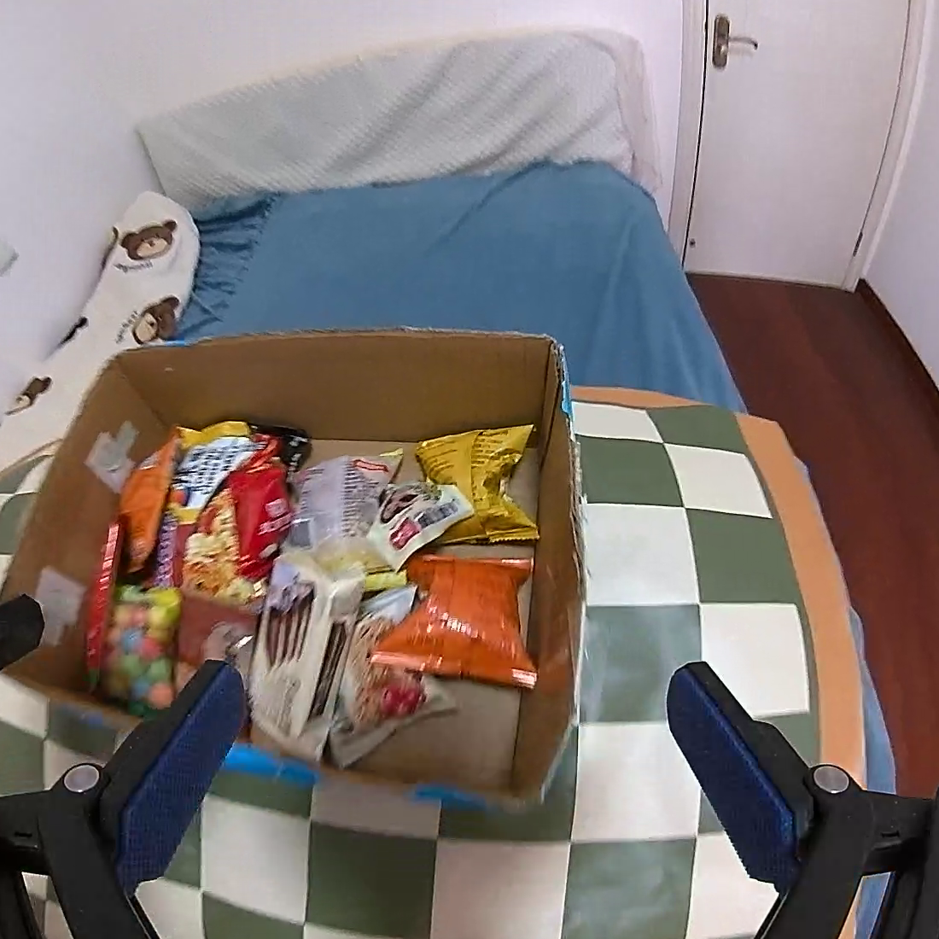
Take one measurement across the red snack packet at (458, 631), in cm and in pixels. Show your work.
True span ≈ 6.5 cm
Edges: (452, 675), (469, 559)
Apparent span = √((469 − 452)² + (675 − 559)²) = 117 px
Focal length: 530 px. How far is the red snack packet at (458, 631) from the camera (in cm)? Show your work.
Distance = focal length × true span / apparent span = 530 × 6.5 / 117 = 29.4 cm
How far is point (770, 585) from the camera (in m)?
0.312
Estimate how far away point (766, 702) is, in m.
0.272
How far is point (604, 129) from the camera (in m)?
1.178
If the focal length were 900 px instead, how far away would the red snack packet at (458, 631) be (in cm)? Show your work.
Distance = focal length × true span / apparent span = 900 × 6.5 / 117 = 50.0 cm
